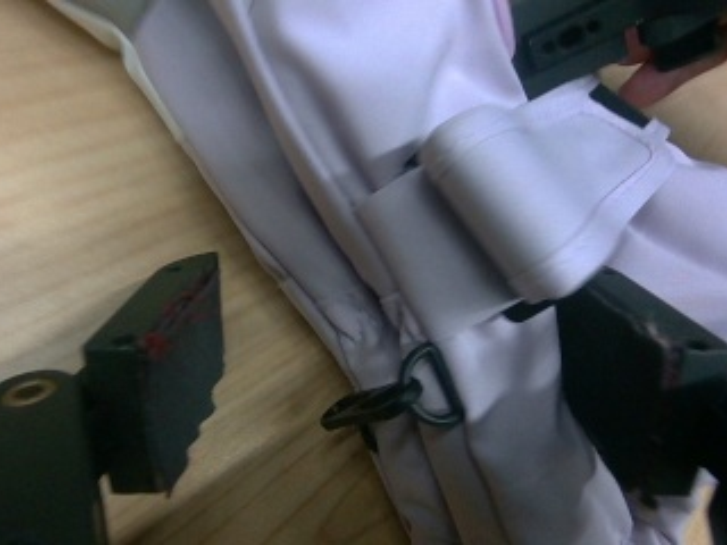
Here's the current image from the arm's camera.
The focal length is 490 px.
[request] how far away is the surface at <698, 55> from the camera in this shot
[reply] The depth is 15.3 centimetres.
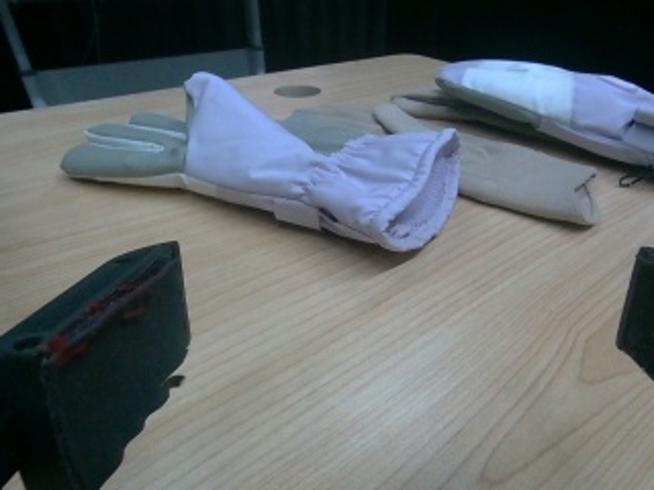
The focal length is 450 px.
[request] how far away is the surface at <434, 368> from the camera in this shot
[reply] The depth is 16.4 centimetres.
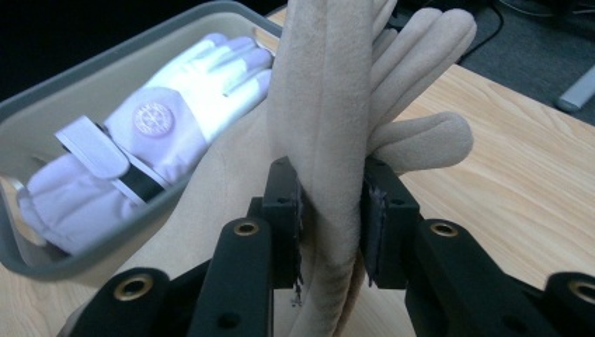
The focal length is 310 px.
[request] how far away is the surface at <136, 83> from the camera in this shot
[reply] The depth is 32.2 centimetres.
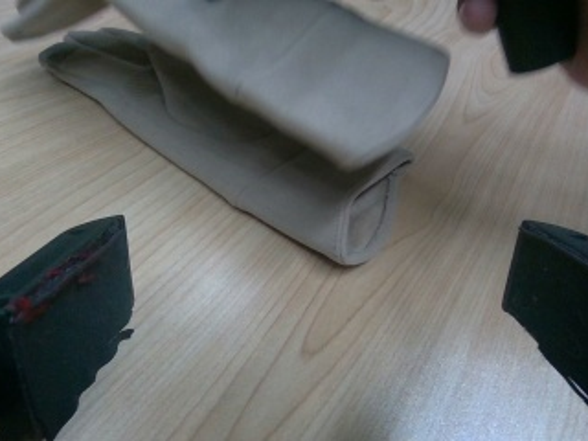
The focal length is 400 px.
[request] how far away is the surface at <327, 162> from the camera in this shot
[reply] The depth is 21.1 centimetres.
